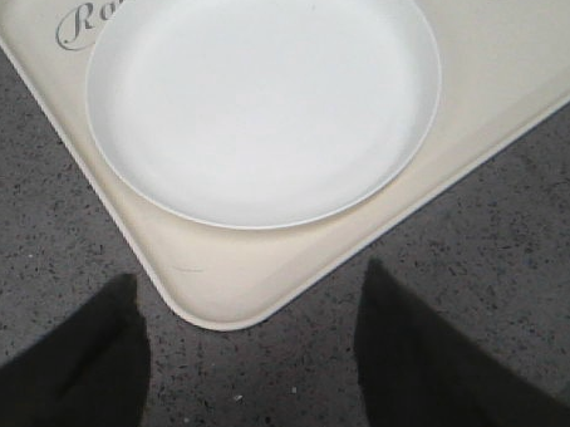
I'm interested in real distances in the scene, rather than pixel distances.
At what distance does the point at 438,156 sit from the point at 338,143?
50mm

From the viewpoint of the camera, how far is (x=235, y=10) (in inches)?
14.13

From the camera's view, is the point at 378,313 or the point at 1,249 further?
the point at 1,249

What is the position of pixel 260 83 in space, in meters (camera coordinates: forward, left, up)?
(0.335, 0.013, 0.072)

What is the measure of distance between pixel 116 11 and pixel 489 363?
1.014 ft

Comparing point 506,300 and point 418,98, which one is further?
point 418,98

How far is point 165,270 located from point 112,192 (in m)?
0.052

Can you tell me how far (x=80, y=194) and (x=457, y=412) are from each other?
266mm

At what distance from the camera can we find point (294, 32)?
349mm

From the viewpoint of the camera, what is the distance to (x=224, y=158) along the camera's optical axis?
31.6 centimetres

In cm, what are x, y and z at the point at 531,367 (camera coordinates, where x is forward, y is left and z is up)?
(26.7, -10.2, -6.4)

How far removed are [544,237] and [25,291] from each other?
0.800ft

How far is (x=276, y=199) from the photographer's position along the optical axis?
30.4 cm

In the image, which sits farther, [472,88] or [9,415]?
[472,88]

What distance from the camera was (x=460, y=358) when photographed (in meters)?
0.088

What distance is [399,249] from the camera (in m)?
0.292

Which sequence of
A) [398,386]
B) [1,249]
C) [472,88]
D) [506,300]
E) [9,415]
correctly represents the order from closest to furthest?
1. [9,415]
2. [398,386]
3. [506,300]
4. [1,249]
5. [472,88]

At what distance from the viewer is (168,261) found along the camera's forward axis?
0.965 ft

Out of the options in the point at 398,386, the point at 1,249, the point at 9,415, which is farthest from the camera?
the point at 1,249

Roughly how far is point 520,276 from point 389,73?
0.405 feet

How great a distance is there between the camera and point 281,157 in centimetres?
31.4

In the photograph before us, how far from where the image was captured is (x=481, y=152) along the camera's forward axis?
0.312m

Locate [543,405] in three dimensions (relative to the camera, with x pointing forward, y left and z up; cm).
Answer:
(7.8, -3.1, -2.3)
